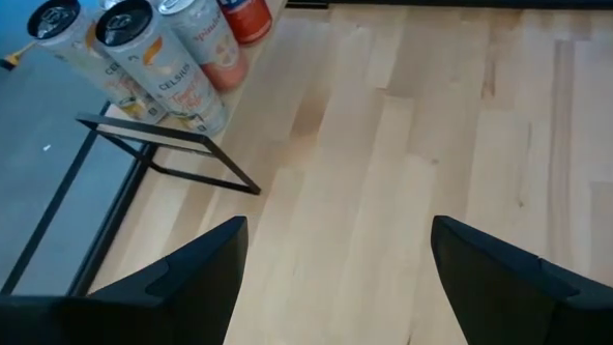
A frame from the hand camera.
The lateral shift required before the jaws line up with the silver can at (185,3) is 13 cm left.
In the wrist camera image, the vertical offset of the silver can at (185,3) from the gripper's pointing line is 10 cm up.
Along the gripper's pointing direction, the silver can at (185,3) lies ahead of the fingertips by 27 cm.
